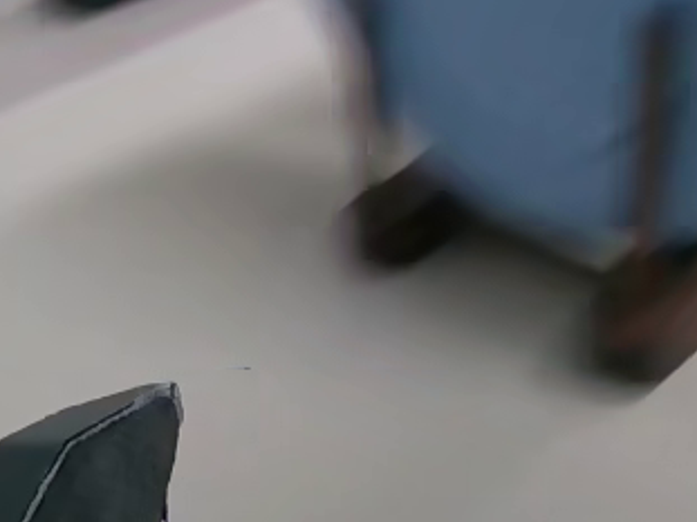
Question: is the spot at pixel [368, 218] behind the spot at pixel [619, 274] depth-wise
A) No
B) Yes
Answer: B) Yes

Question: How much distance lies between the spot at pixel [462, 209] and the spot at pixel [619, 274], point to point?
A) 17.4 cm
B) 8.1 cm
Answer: B) 8.1 cm

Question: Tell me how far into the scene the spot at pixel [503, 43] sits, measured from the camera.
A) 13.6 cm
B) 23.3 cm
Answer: B) 23.3 cm

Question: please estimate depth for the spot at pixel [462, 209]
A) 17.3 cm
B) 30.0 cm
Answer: B) 30.0 cm

